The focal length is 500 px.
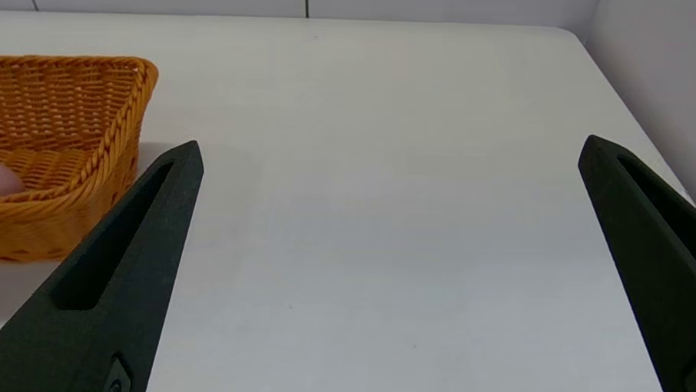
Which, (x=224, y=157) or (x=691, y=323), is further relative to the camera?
(x=224, y=157)

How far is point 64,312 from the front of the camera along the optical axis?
0.07 meters

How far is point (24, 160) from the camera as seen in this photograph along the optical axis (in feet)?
1.36

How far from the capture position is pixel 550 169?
0.42 metres

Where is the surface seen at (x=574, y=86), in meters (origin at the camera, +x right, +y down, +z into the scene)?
(0.245, -0.119, 0.534)

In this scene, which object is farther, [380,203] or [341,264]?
[380,203]

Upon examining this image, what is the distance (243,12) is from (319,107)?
276 millimetres

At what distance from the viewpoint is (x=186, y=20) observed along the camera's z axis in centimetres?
67.6

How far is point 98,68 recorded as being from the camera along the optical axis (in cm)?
39.7

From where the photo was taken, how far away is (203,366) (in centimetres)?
27.9

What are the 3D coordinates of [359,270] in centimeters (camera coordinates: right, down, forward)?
(0.8, 4.9, 33.2)

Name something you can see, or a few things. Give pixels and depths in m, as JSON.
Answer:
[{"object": "basket", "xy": [82, 103], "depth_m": 0.409}]

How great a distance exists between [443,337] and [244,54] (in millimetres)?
430

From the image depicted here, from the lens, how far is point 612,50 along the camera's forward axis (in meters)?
0.60

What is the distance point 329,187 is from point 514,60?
32.2cm

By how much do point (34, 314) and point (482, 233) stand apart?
0.32 meters

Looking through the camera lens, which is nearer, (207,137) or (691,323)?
(691,323)

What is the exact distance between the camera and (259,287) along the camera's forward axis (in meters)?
0.32
